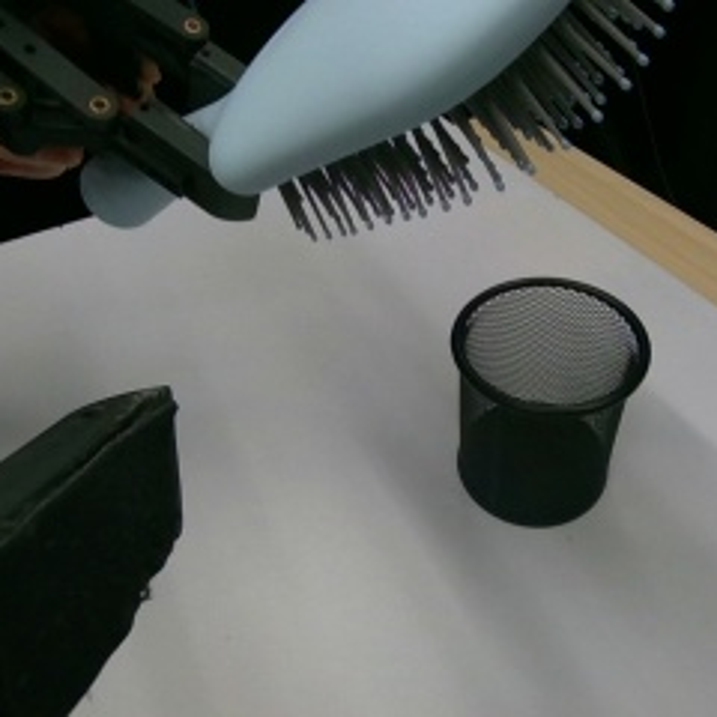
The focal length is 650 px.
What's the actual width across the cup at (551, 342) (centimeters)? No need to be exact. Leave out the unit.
7
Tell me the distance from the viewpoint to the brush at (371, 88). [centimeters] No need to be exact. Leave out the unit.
13
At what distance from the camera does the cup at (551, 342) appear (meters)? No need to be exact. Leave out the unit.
0.33
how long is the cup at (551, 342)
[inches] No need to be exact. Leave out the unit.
5
